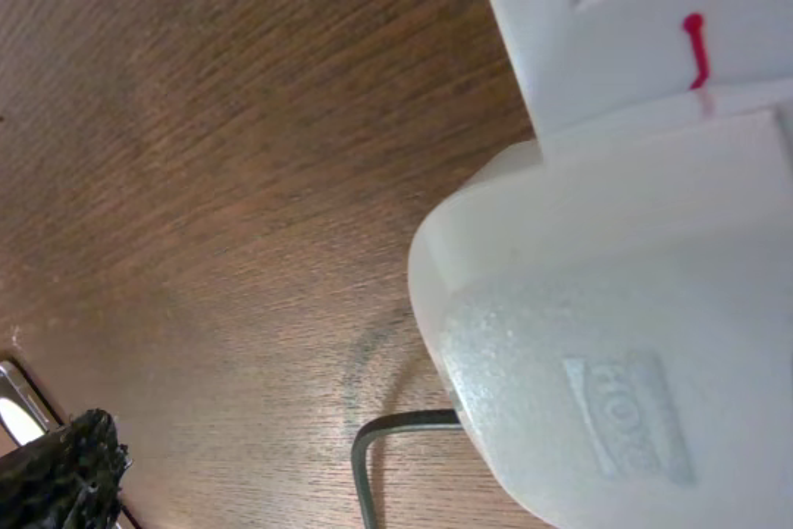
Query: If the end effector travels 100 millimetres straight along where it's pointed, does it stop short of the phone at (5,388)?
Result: yes
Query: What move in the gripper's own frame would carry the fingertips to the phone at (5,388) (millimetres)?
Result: Move the gripper 208 millimetres to the left, 115 millimetres down and 153 millimetres forward.
